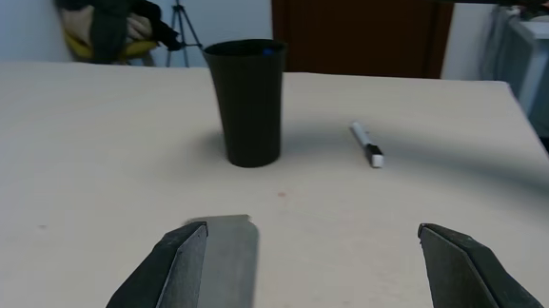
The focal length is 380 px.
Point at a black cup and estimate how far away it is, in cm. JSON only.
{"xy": [246, 67], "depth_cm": 32.3}
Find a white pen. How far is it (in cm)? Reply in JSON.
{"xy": [374, 154], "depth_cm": 37.6}
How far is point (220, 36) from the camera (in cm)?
218.0
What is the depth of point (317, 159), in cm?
40.1
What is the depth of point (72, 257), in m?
0.28
